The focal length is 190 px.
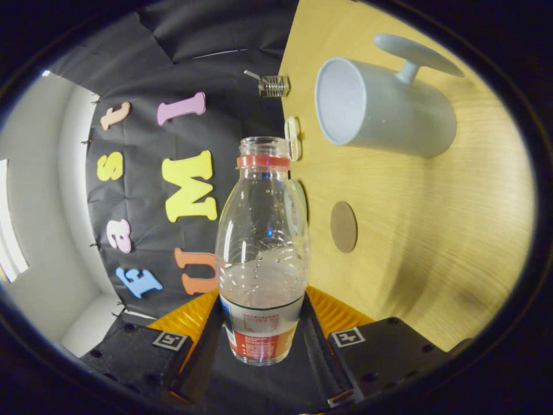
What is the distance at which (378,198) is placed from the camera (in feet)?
0.890

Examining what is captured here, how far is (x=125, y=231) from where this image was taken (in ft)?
2.700

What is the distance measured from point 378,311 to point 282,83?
82.6 centimetres

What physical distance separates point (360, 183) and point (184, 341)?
13.56 inches

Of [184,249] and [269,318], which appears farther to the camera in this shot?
[184,249]

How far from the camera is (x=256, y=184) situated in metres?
0.100

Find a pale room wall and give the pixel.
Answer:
[46, 230]

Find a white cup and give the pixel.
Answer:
[386,109]

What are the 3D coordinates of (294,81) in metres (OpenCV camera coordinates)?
(0.080, -0.545, 0.558)

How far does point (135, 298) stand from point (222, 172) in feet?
3.930

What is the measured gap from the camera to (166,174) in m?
0.791

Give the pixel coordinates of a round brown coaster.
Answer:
(344, 226)

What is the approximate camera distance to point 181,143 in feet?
2.505

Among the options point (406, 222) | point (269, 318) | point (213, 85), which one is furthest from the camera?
point (213, 85)

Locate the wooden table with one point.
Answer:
[432,248]

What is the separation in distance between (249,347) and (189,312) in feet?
0.185

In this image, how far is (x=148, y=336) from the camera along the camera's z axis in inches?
2.10

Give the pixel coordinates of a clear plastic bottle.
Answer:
(262,230)

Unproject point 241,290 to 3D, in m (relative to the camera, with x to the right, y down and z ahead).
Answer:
(-0.019, 0.053, 0.096)

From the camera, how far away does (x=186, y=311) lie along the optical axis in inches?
3.62

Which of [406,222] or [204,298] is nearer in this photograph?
[204,298]

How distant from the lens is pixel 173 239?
85.6 centimetres
